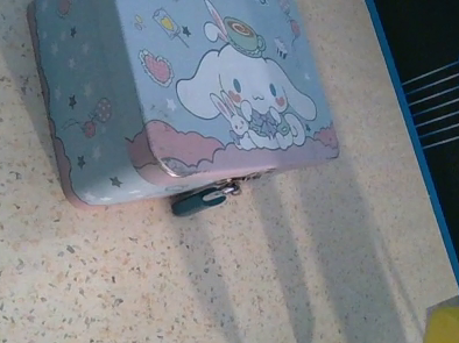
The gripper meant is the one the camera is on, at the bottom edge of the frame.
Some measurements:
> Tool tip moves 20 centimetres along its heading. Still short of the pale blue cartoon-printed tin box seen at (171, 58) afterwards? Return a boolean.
false
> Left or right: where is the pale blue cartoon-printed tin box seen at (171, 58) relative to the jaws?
I'd say left.
